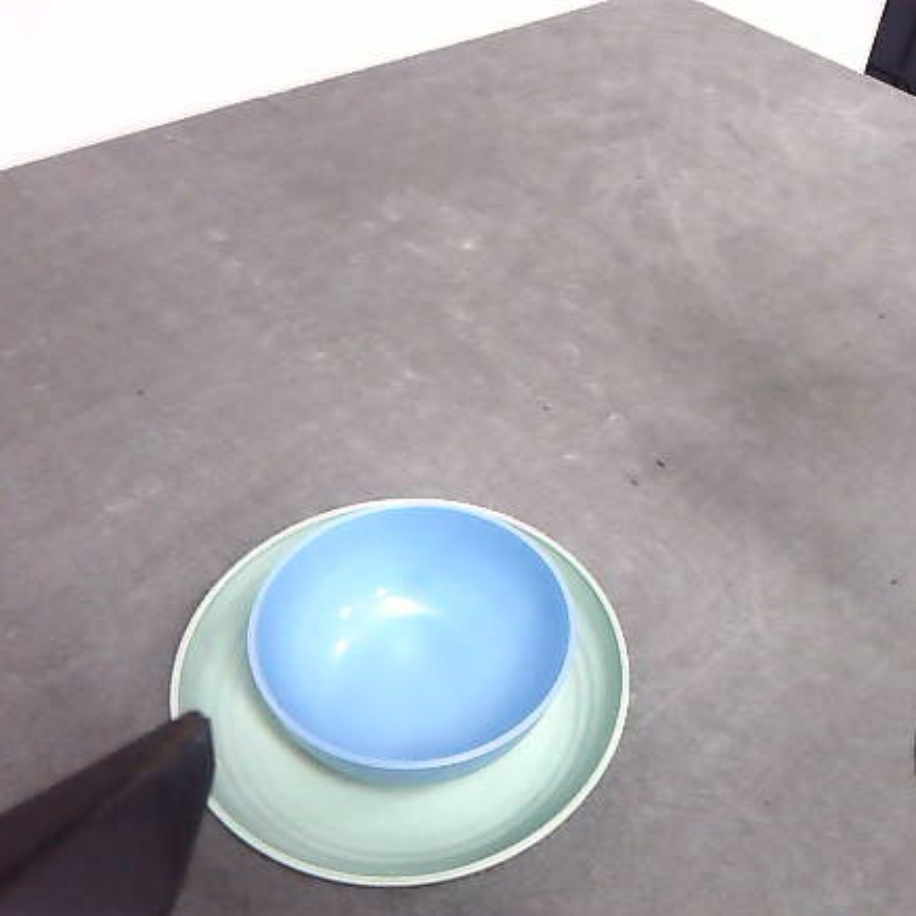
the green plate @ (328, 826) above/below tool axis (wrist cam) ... down: 19 centimetres
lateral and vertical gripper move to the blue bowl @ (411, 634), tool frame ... left: 8 centimetres / down: 15 centimetres
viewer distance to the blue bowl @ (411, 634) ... 46 centimetres
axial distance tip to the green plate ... 21 centimetres
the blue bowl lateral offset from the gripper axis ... left: 8 centimetres
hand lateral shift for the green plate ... left: 10 centimetres
